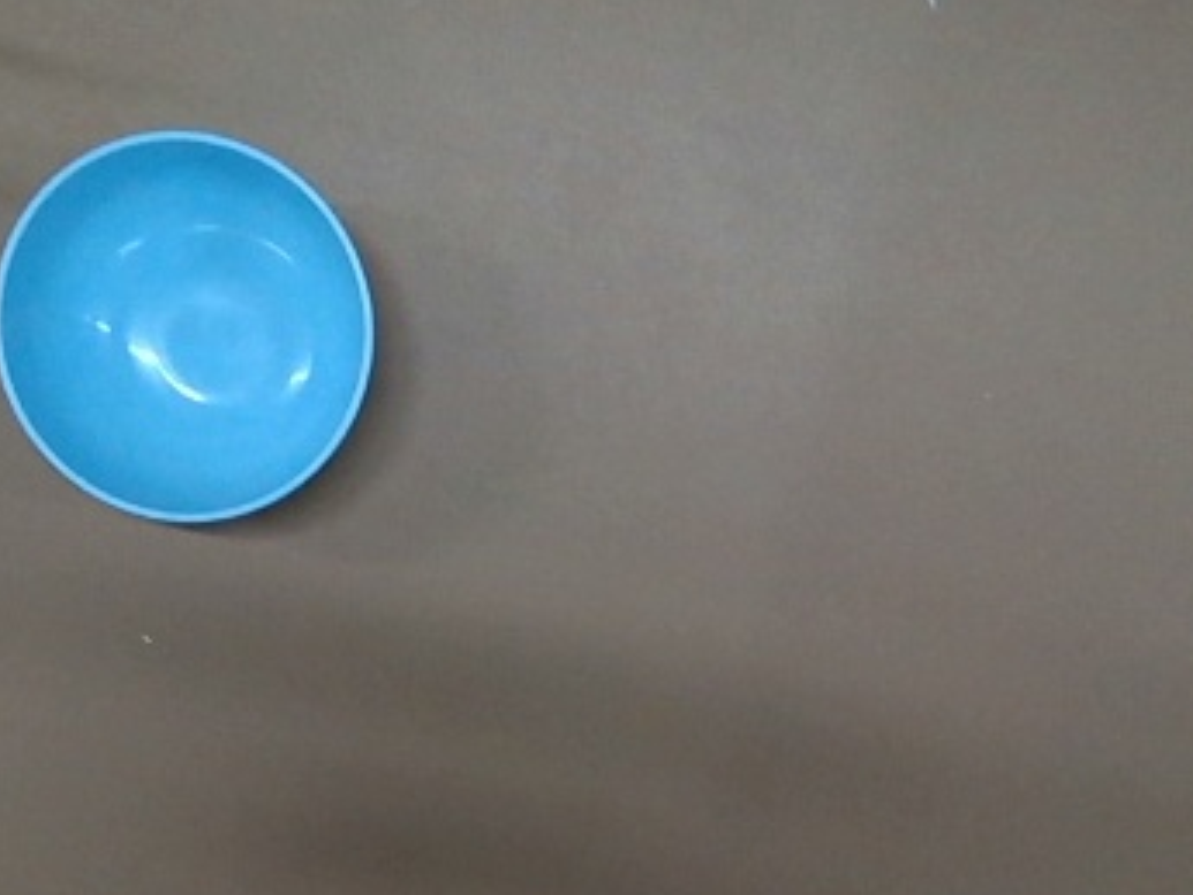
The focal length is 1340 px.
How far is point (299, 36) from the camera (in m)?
0.50
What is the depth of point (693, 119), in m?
0.50
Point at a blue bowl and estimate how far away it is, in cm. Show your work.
Position in the image: (185, 298)
Opposite edges: (183, 133), (183, 520)
Apparent span = 520 - 133 = 387 px
Actual span ≈ 13.7 cm
Depth = focal length · actual span / apparent span = 1340 · 13.7 / 387 = 47.4 cm
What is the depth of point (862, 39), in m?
0.49
